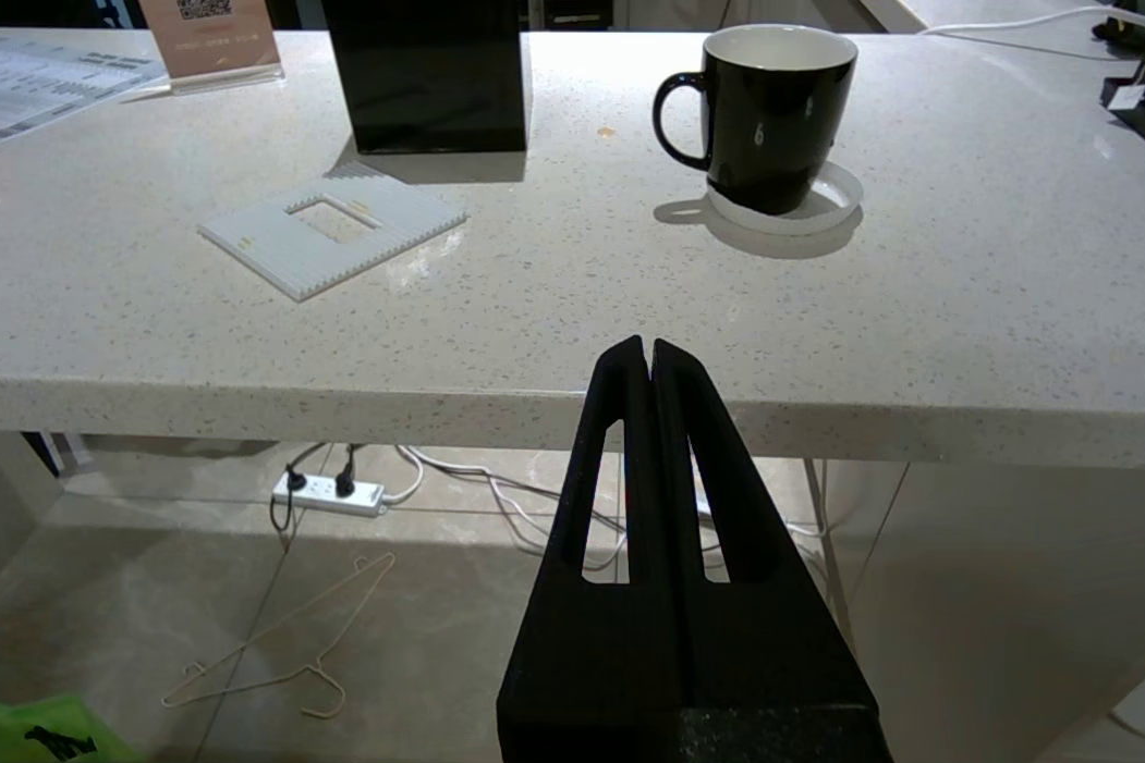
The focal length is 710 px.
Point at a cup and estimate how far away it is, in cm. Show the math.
Pixel: (772, 83)
Endpoints: (667, 79), (835, 135)
Size in pixels = sqrt((835 - 667)**2 + (135 - 79)**2) = 177 px
True size ~ 11.1 cm
Distance from the camera = focal length * true size / size in pixels = 710 * 11.1 / 177 = 44.5 cm
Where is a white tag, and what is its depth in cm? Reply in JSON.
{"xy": [1125, 99], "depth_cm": 57.5}
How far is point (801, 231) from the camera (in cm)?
45.6
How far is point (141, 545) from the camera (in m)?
1.336
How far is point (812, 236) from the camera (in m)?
0.458
